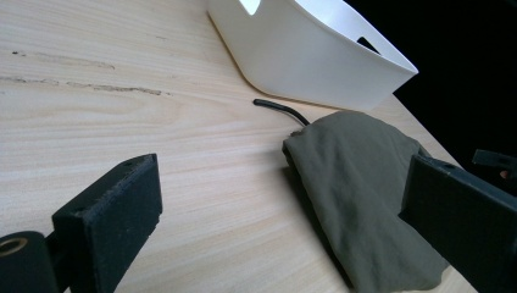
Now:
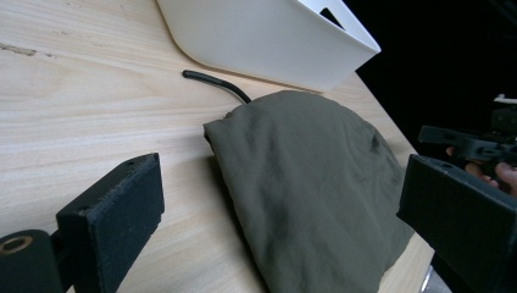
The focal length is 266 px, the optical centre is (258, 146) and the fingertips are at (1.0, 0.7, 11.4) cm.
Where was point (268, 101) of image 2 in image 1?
[329, 121]
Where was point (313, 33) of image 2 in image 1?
[354, 60]
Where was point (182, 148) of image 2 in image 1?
[263, 160]
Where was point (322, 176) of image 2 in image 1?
[381, 181]
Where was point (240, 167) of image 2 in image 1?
[316, 173]
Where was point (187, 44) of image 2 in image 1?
[254, 77]
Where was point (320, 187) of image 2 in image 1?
[380, 189]
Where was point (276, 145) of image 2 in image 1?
[341, 156]
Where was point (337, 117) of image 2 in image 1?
[385, 133]
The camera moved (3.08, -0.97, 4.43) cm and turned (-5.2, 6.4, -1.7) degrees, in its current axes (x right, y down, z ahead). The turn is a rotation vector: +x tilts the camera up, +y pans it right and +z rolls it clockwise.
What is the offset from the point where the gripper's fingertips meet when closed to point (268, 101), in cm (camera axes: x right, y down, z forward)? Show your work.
Same point in image 1: (329, 121)
Lens distortion: small
With the camera's turn undone = (329, 121) rotated by (5.2, -6.4, 1.7) degrees = (300, 99)
Parallax in x = 300 − 268 = 32 px
Pixels from centre = 300 − 258 = 42 px
Depth = (focal length × move right − pixels from centre × move ahead) / parallax = (266 × 3.08 − 42 × 4.43) / 32 = (819.28 − 186.06) / 32 = 633.22 / 32 = 19.8 cm
Right of the camera = (x − centre x) × depth / focal length = (268 − 258) × 19.8 / 266 = 0.7 cm
Down from the camera = (y − centre y) × depth / focal length = (101 − 146) × 19.8 / 266 = -3.3 cm
From the fingertips = (right, down, depth) − fingertips = (0.7, -3.3, 19.8) − (1.0, 0.7, 11.4) = (-0.3, -4.0, 8.4) cm
Between the fingers? no
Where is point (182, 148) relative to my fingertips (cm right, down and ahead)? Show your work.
Same point in image 1: (263, 160)
Lens distortion: small
With the camera's turn undone = (263, 160) rotated by (5.2, -6.4, 1.7) degrees = (233, 136)
Parallax in x = 233 − 182 = 51 px
Pixels from centre = 233 − 258 = -25 px
Depth = (focal length × move right − pixels from centre × move ahead) / parallax = (266 × 3.08 − (-25) × 4.43) / 51 = (819.28 − (-110.75)) / 51 = 930.03 / 51 = 18.2 cm
Right of the camera = (x − centre x) × depth / focal length = (182 − 258) × 18.2 / 266 = -5.2 cm
Down from the camera = (y − centre y) × depth / focal length = (148 − 146) × 18.2 / 266 = 0.1 cm
From the fingertips = (right, down, depth) − fingertips = (-5.2, 0.1, 18.2) − (1.0, 0.7, 11.4) = (-6.2, -0.6, 6.8) cm
Between the fingers? no
